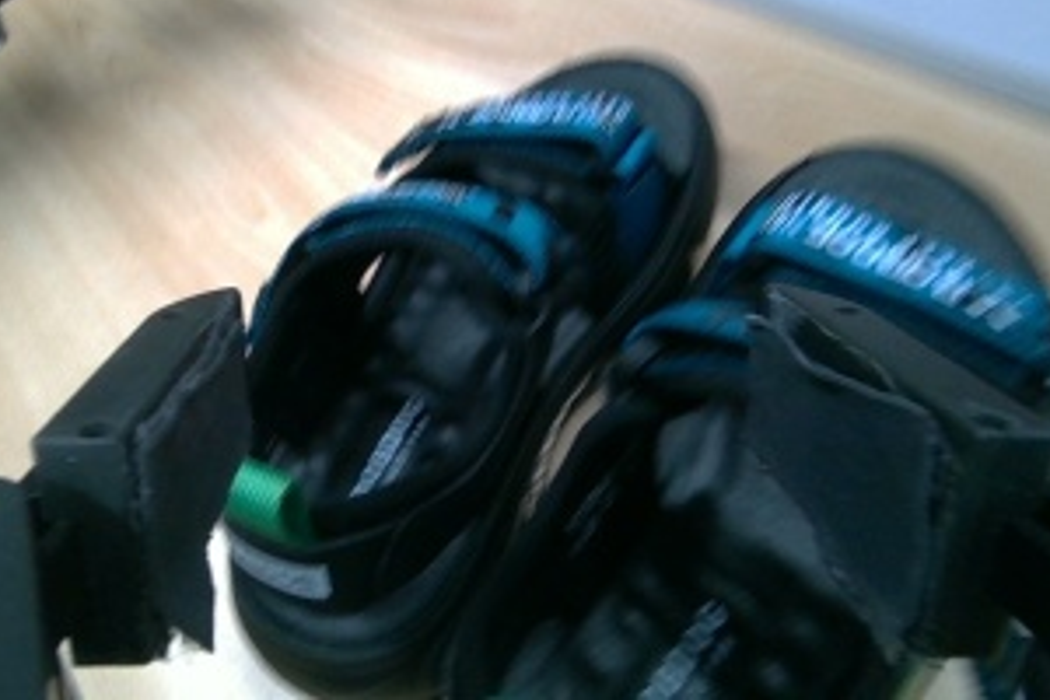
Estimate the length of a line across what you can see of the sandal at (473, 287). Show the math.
Real size ≈ 18.8 cm
Edge pixels: (253, 639), (617, 58)
Apparent size = √((617 - 253)² + (639 - 58)²) = 686 px
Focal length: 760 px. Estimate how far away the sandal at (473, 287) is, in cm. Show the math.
Distance from the camera = focal length · real size / apparent size = 760 · 18.8 / 686 = 20.8 cm
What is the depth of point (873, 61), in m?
0.249
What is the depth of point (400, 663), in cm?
15.6
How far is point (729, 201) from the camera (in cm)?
23.5
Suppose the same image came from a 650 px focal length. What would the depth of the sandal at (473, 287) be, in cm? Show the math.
Distance from the camera = focal length · real size / apparent size = 650 · 18.8 / 686 = 17.8 cm
